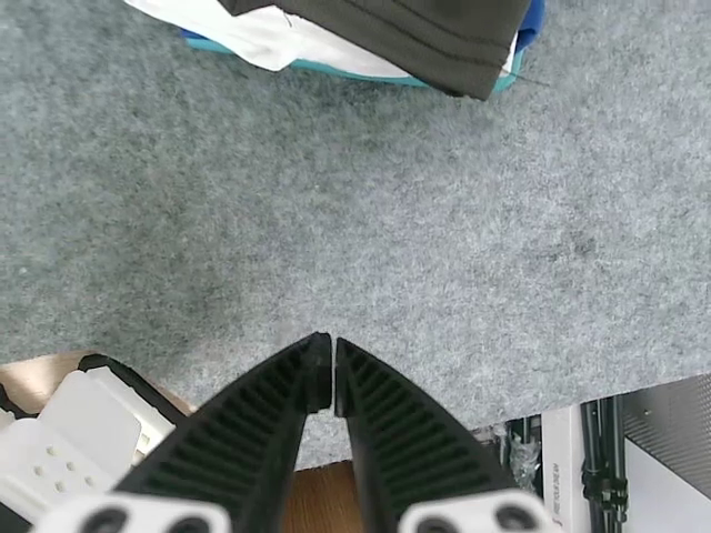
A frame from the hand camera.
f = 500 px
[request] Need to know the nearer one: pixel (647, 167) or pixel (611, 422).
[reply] pixel (647, 167)
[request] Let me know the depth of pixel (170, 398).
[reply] ~10.1 inches
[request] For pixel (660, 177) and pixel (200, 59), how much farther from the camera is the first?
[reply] ~2.6 inches
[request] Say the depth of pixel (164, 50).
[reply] ~8.4 inches
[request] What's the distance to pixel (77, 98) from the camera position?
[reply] ~8.3 inches
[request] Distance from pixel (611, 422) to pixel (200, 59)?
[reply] ~43.8 inches
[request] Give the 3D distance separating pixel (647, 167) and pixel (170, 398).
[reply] ~11.2 inches
